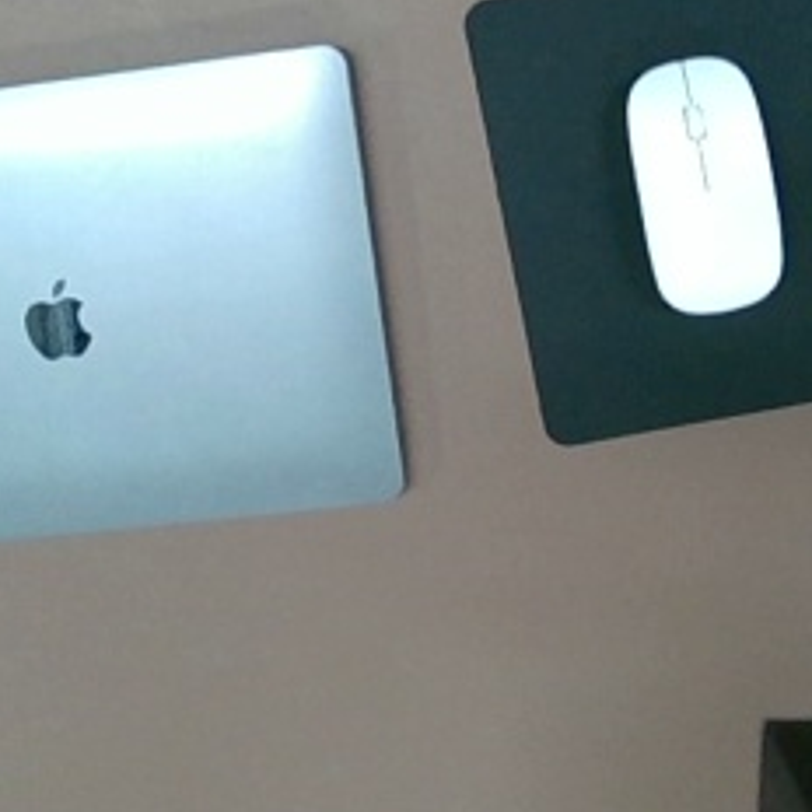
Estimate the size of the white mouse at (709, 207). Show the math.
Real span ~ 11.1 cm
Edges: (681, 60), (729, 311)
Span in pixels = sqrt((729 - 681)**2 + (311 - 60)**2) = 256 px
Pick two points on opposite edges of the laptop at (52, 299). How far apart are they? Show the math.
Real span ~ 21.0 cm
Edges: (24, 89), (84, 529)
Span in pixels = sqrt((84 - 24)**2 + (529 - 89)**2) = 444 px
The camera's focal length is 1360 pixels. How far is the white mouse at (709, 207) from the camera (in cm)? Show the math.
Distance from the camera = focal length * real span / span in pixels = 1360 * 11.1 / 256 = 59.0 cm
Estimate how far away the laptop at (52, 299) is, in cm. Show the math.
Distance from the camera = focal length * real span / span in pixels = 1360 * 21.0 / 444 = 64.3 cm
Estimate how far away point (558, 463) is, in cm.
64.0
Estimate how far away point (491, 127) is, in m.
0.62
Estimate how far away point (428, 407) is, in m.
0.64
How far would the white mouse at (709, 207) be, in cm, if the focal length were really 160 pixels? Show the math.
Distance from the camera = focal length * real span / span in pixels = 160 * 11.1 / 256 = 6.9 cm
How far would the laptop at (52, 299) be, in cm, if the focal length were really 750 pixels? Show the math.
Distance from the camera = focal length * real span / span in pixels = 750 * 21.0 / 444 = 35.5 cm
